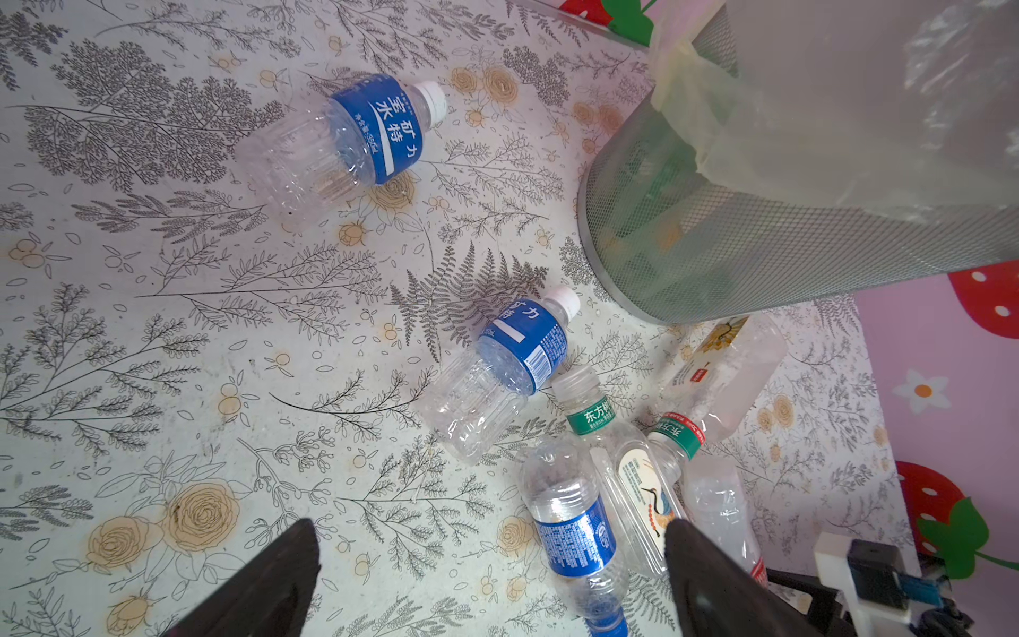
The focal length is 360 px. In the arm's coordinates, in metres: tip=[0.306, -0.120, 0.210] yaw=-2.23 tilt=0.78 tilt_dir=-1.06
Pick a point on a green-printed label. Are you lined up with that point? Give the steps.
Green-printed label: pixel (596, 416)
Where the gripper would land, going straight down: (397, 467)
Gap right in the picture ~ 0.157 m
Gap up in the picture ~ 0.034 m
Picture right, in the arm's axes = (cos(yaw), sin(yaw)) = (cos(-2.23), sin(-2.23)) = (-0.612, -0.790)
Picture up, in the arm's axes = (-sin(yaw), cos(yaw)) = (0.790, -0.612)
Move = gap right * picture right + gap up * picture up = 0.157 * (-0.612, -0.790) + 0.034 * (0.790, -0.612) = (-0.069, -0.145) m
Target = tip + move = (0.306, -0.120) + (-0.069, -0.145) = (0.237, -0.265) m
Length of the move = sqrt((-0.069)**2 + (-0.145)**2) = 0.161 m
Lined up (within 0.02 m)? 0.161 >= 0.02, so no
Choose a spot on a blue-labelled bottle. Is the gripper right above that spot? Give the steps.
Blue-labelled bottle: pixel (345, 144)
Where the gripper would land, going straight down: (397, 467)
Gap right in the picture ~ -0.055 m
Gap up in the picture ~ 0.205 m
Picture right, in the arm's axes = (cos(yaw), sin(yaw)) = (cos(-2.23), sin(-2.23)) = (-0.612, -0.790)
Picture up, in the arm's axes = (-sin(yaw), cos(yaw)) = (0.790, -0.612)
Move = gap right * picture right + gap up * picture up = -0.055 * (-0.612, -0.790) + 0.205 * (0.790, -0.612) = (0.196, -0.082) m
Target = tip + move = (0.306, -0.120) + (0.196, -0.082) = (0.502, -0.202) m
Length of the move = sqrt(0.196**2 + (-0.082)**2) = 0.212 m
Lined up (within 0.02 m)? 0.212 >= 0.02, so no
